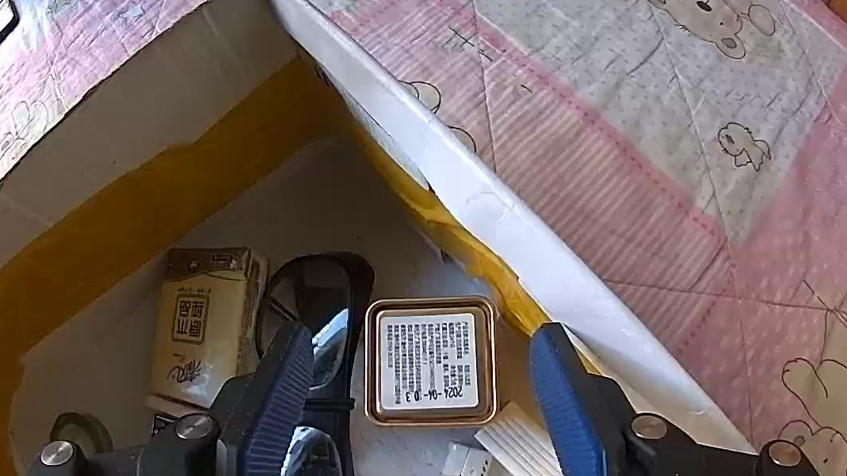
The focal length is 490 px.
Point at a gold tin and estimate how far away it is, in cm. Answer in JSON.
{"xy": [431, 349], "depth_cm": 16.8}
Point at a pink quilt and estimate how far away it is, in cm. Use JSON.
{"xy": [722, 150], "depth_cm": 23.9}
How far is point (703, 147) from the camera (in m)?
0.241
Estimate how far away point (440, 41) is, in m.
0.285
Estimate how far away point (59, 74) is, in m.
0.323
